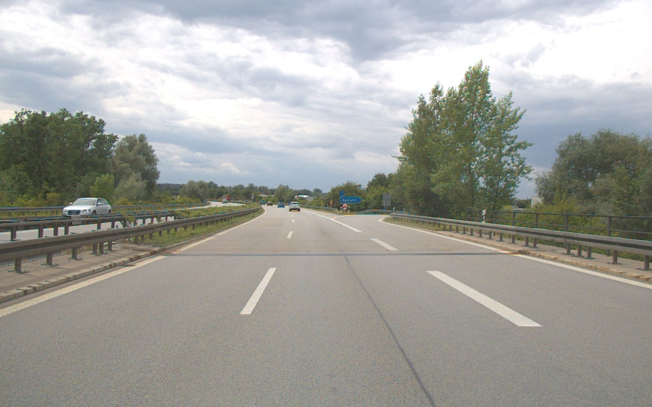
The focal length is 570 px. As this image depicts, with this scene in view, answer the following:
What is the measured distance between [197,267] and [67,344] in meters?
7.99

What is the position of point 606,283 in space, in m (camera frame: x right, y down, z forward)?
(5.44, 1.48, 10.98)

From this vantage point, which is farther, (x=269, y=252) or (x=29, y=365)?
(x=269, y=252)

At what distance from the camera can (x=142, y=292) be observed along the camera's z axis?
1041 centimetres

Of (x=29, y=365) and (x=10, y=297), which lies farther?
(x=10, y=297)

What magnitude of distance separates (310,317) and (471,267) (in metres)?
7.20

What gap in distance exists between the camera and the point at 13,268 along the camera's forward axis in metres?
11.7

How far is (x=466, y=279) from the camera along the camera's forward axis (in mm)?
11796

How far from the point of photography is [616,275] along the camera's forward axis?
12.4 metres

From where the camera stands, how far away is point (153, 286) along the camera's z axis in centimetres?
1098

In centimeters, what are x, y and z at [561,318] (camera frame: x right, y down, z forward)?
(317, 149, 766)

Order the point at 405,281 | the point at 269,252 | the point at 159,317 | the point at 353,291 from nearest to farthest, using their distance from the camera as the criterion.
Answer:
1. the point at 159,317
2. the point at 353,291
3. the point at 405,281
4. the point at 269,252

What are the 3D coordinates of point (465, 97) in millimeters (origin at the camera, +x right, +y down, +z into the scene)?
(9565, -6949, 39022)

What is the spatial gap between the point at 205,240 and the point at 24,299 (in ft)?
52.2

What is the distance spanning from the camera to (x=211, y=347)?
20.4 feet

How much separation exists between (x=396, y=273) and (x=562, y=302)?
4611 mm

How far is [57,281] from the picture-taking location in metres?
11.0

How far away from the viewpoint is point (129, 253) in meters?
16.7

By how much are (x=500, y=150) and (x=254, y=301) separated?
111ft

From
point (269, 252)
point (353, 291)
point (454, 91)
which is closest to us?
point (353, 291)

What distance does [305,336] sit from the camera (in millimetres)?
6771

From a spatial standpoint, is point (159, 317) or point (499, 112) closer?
point (159, 317)

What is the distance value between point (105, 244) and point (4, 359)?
32.3 ft
